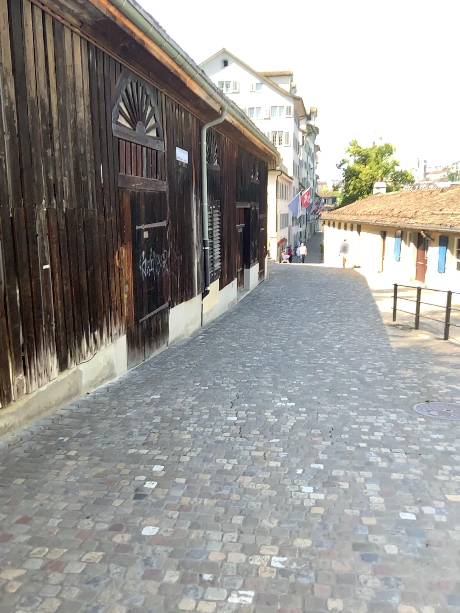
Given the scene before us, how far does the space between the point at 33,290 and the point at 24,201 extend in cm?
82

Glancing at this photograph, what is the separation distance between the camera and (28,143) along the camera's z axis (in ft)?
15.5

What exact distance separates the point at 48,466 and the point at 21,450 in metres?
0.47

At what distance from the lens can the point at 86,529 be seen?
9.66 ft

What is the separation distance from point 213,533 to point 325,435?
6.30 ft

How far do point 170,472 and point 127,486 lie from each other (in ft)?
1.23

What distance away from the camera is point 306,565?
259cm

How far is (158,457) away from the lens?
4.07 metres

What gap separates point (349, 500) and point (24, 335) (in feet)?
10.4

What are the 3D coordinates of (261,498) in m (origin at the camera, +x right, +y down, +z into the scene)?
(0.20, 1.28, 3.38)

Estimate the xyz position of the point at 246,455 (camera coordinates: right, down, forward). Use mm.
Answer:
(128, 1221, 4141)

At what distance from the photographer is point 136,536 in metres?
2.87

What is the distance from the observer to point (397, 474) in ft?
12.3

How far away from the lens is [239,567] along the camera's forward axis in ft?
8.45

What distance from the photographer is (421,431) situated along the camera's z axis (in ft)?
15.5

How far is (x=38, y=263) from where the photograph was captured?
4.87m

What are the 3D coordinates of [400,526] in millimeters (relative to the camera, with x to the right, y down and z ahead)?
(988, 1298, 2979)
